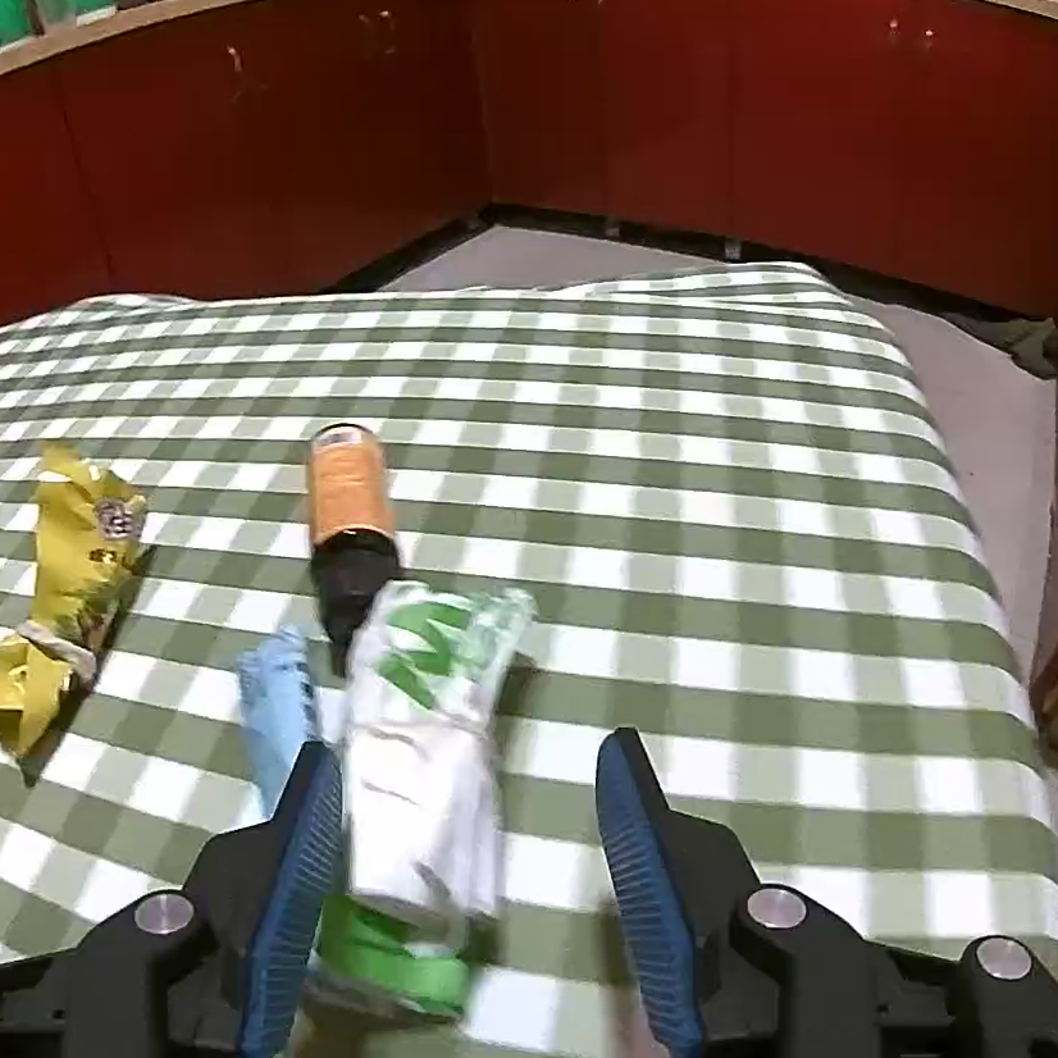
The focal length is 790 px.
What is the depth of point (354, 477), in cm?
20.6
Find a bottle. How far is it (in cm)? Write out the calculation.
Position in the image: (351, 519)
Edges: (312, 554), (395, 543)
Size in pixels = √((395 − 312)² + (554 − 543)²) = 84 px
Real size ≈ 2.1 cm
Depth = focal length × real size / size in pixels = 790 × 2.1 / 84 = 19.8 cm
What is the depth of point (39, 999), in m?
0.063
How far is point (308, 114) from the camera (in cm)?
136.7
